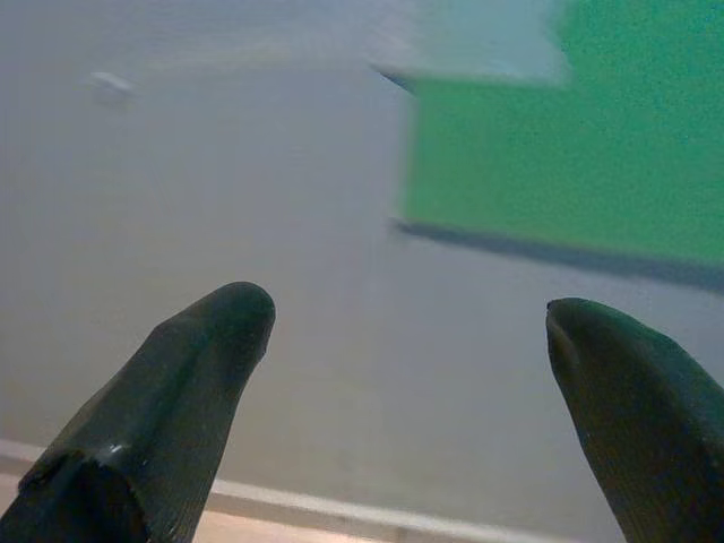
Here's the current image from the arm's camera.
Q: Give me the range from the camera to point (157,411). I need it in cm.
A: 6.2
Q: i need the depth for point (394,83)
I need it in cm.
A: 26.6
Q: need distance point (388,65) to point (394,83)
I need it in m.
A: 0.010
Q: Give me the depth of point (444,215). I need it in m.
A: 0.310
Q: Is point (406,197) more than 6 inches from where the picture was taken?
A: yep
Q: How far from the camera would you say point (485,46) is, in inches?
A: 9.5
